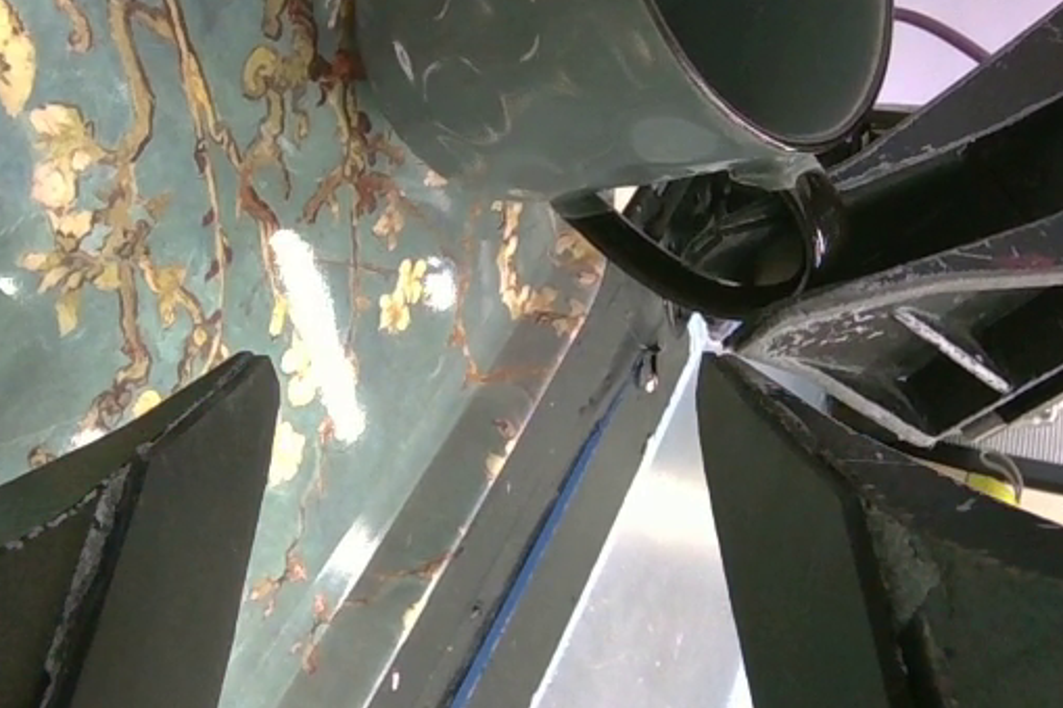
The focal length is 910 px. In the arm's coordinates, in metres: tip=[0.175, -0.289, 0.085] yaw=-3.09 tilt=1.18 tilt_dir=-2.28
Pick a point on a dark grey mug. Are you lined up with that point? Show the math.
Dark grey mug: at (621, 19)
Where the gripper would land if it went straight down: (199, 332)
Gap right in the image ≈ 0.018 m
Gap up in the image ≈ 0.059 m
Image right, in the arm's axes = (cos(yaw), sin(yaw)) = (cos(-3.09), sin(-3.09)) = (-0.999, -0.052)
Image up, in the arm's axes = (-sin(yaw), cos(yaw)) = (0.052, -0.999)
Move = gap right × image right + gap up × image up = 0.018 × (-0.999, -0.052) + 0.059 × (0.052, -0.999) = (-0.015, -0.060) m
New position = tip + move = (0.175, -0.289) + (-0.015, -0.060) = (0.160, -0.349) m
Distance to move = √((-0.015)² + (-0.060)²) = 0.062 m
Lined up (within 0.02 m)? 0.062 ≥ 0.02, so no
